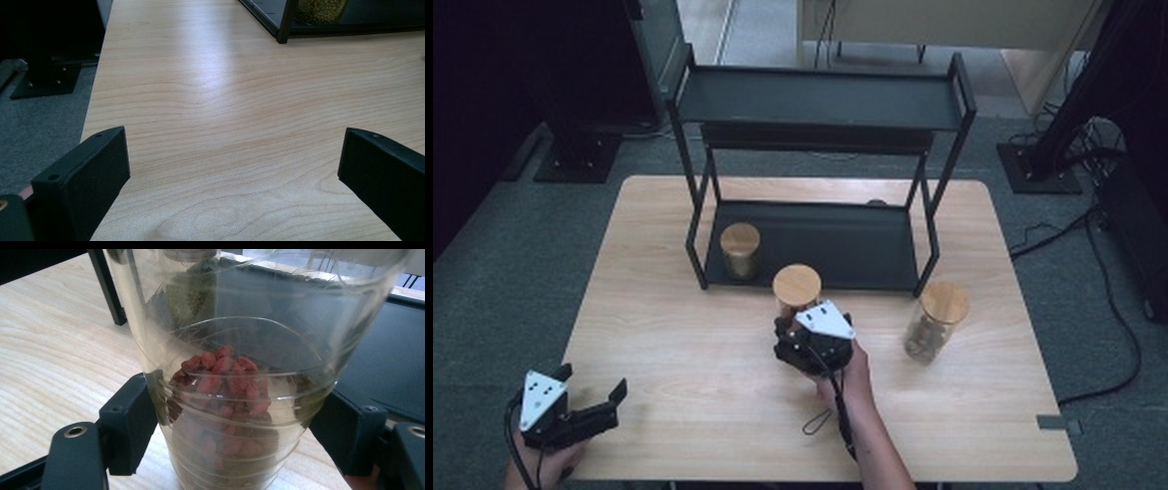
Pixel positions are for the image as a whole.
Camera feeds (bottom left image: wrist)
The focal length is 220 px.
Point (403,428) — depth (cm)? Roughly 6.2 cm.
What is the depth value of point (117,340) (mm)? Around 234 mm.
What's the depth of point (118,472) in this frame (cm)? About 7.3 cm.
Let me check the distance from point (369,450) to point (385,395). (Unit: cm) Roughly 14.3 cm.
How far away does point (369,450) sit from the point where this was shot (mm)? Its depth is about 69 mm.
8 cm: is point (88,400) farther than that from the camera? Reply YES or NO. YES.
